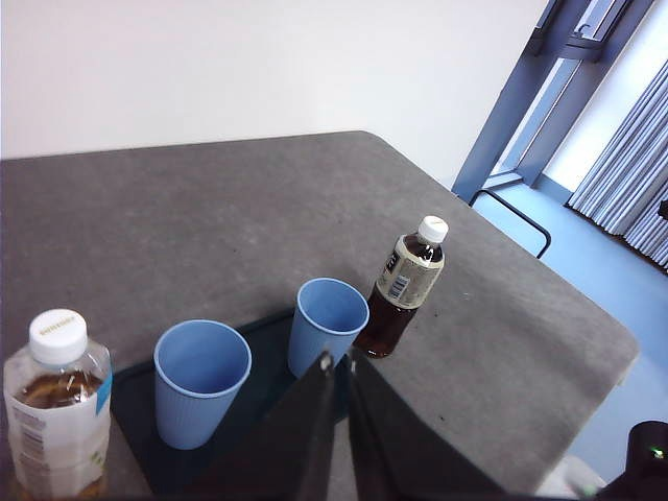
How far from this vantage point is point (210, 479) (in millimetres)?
71

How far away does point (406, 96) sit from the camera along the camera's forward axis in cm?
129.6

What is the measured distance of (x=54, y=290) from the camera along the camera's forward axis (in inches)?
22.17

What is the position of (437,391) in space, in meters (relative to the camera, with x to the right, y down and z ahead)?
(0.128, 0.189, 0.636)

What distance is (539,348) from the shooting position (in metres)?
0.778

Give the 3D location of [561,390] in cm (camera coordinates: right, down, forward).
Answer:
(32.9, 21.0, 71.6)

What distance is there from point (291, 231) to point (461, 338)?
0.328m

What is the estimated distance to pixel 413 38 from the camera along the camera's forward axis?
1.158 m

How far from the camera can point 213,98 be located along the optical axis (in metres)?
0.882

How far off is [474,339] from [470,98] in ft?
3.439

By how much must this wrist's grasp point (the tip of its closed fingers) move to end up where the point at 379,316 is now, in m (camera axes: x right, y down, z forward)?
(0.047, 0.055, 0.484)

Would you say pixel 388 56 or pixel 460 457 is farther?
pixel 388 56

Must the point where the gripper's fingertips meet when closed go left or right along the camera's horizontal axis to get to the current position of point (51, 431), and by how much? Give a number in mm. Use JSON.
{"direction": "left", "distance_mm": 183}

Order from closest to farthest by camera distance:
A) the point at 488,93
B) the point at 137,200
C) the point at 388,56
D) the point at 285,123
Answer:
1. the point at 137,200
2. the point at 285,123
3. the point at 388,56
4. the point at 488,93

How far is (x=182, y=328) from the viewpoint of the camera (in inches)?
17.23

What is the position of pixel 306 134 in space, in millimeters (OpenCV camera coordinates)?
(-84, -276, 1117)

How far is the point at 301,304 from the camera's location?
0.541 m

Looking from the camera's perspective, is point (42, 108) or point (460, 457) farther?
point (42, 108)

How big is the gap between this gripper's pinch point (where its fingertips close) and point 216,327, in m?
0.355

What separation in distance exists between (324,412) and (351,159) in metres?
1.024

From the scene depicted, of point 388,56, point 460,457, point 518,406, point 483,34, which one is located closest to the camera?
point 460,457

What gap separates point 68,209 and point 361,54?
2.304ft

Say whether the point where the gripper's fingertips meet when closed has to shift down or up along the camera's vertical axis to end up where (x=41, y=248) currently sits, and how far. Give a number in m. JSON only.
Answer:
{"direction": "up", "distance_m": 0.032}

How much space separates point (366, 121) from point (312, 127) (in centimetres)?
19.3

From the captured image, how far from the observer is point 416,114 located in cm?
139.0

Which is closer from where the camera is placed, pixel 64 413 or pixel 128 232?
pixel 64 413

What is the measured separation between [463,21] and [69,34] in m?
0.968
